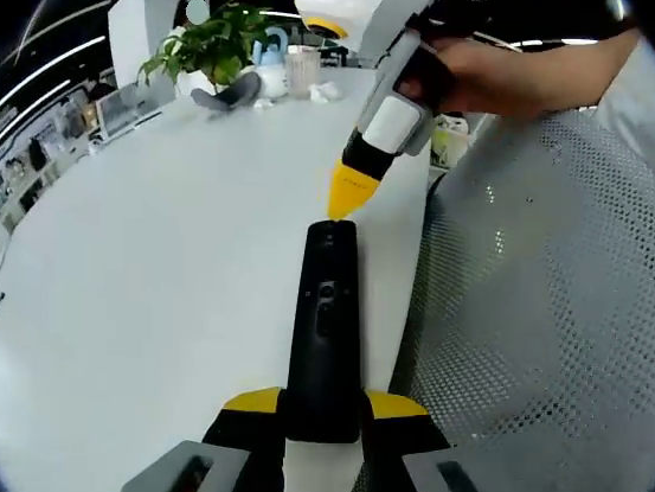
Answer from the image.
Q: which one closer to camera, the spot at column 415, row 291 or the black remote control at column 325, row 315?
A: The nearer one is the black remote control at column 325, row 315.
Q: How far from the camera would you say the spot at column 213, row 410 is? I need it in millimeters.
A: I'd estimate 107mm.
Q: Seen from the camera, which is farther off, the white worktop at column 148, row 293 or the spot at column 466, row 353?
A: The white worktop at column 148, row 293 is further away.
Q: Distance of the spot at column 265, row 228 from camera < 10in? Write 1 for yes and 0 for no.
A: 1
